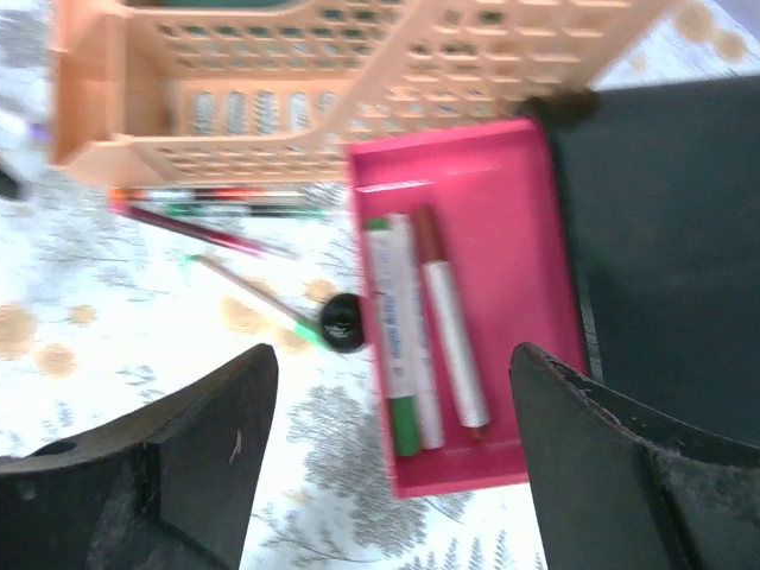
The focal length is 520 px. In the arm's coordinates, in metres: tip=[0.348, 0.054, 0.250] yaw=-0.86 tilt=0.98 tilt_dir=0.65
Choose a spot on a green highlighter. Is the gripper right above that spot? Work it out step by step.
Green highlighter: pixel (385, 258)
Going straight down, the gripper lands at: (377, 350)
Gap right in the image ≈ 0.005 m
Gap up in the image ≈ 0.047 m
Image right, in the arm's axes = (cos(yaw), sin(yaw)) = (cos(-0.86), sin(-0.86)) = (0.652, -0.758)
Image up, in the arm's axes = (-sin(yaw), cos(yaw)) = (0.758, 0.652)
Move = gap right · image right + gap up · image up = 0.005 · (0.652, -0.758) + 0.047 · (0.758, 0.652) = (0.039, 0.027) m
Goal = tip + move = (0.348, 0.054) + (0.039, 0.027) = (0.387, 0.081) m
Length of the move = √(0.039² + 0.027²) = 0.047 m
Lined up (within 0.02 m)? 0.047 ≥ 0.02, so no
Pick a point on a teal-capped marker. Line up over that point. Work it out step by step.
Teal-capped marker: pixel (245, 291)
Going straight down, the gripper lands at: (377, 350)
Gap right in the image ≈ -0.091 m
Gap up in the image ≈ 0.041 m
Image right, in the arm's axes = (cos(yaw), sin(yaw)) = (cos(-0.86), sin(-0.86)) = (0.652, -0.758)
Image up, in the arm's axes = (-sin(yaw), cos(yaw)) = (0.758, 0.652)
Move = gap right · image right + gap up · image up = -0.091 · (0.652, -0.758) + 0.041 · (0.758, 0.652) = (-0.028, 0.096) m
Goal = tip + move = (0.348, 0.054) + (-0.028, 0.096) = (0.320, 0.150) m
Length of the move = √((-0.028)² + 0.096²) = 0.100 m
Lined up to begin with (within 0.02 m)? 0.100 ≥ 0.02, so no
